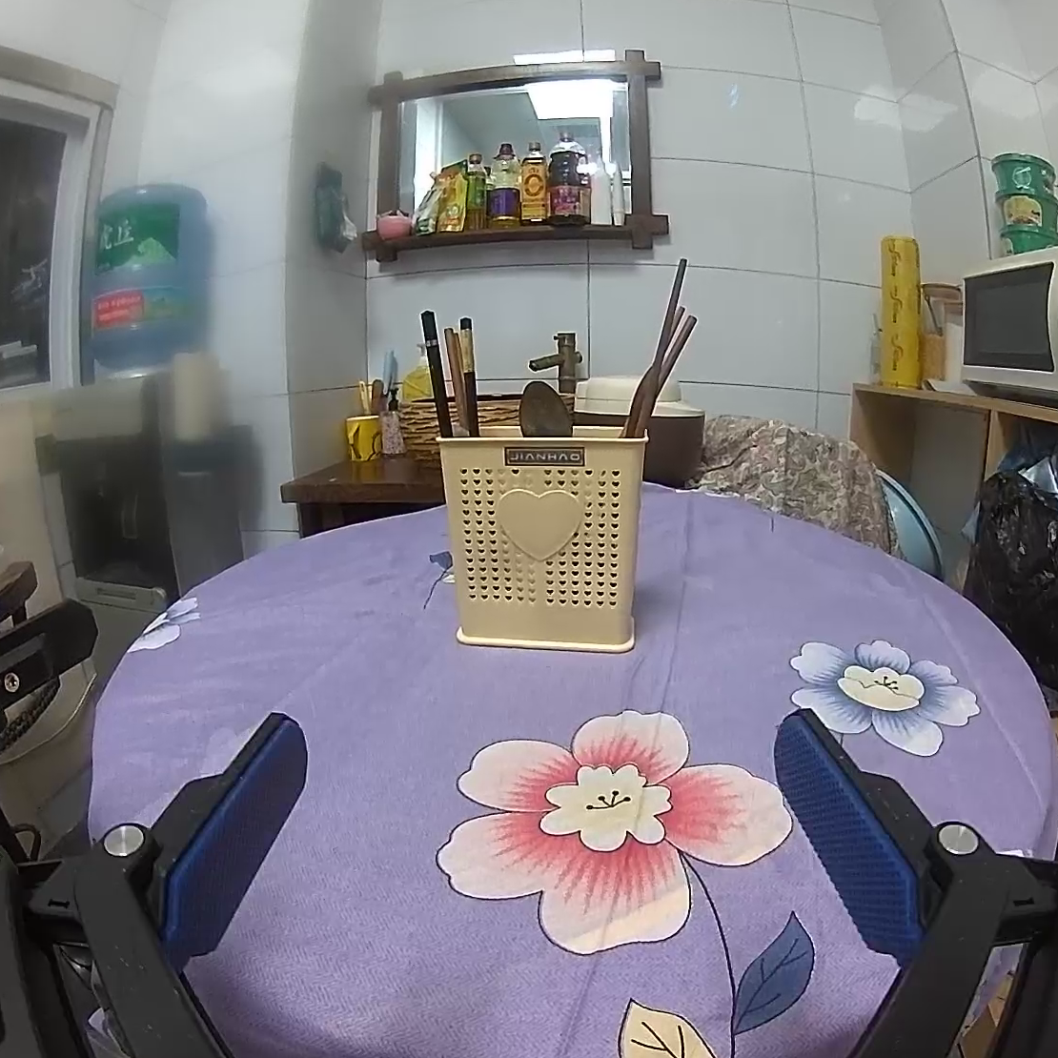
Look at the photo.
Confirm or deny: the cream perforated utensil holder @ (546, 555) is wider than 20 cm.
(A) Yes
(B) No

B

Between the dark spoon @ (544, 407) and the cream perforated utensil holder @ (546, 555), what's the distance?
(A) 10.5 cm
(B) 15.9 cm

A

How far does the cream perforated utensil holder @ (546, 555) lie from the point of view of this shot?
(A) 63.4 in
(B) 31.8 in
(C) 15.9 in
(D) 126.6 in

C

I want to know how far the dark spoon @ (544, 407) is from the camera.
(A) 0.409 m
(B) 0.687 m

A

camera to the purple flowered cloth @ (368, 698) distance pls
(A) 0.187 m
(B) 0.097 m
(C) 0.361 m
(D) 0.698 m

C

